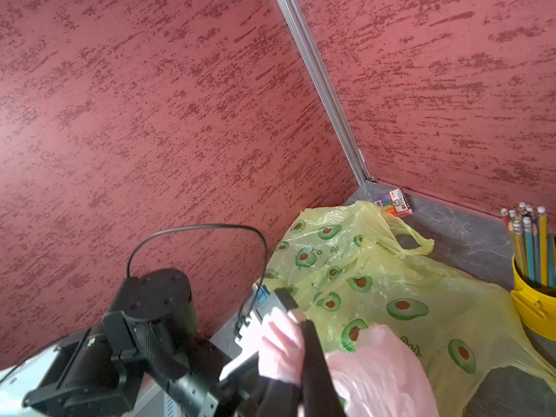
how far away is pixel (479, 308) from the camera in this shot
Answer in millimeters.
361mm
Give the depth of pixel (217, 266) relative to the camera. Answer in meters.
0.710m
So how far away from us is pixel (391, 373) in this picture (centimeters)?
22.3cm
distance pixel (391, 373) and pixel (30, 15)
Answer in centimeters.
72.6cm
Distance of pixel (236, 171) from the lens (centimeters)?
64.6cm
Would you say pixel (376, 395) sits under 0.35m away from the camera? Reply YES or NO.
YES
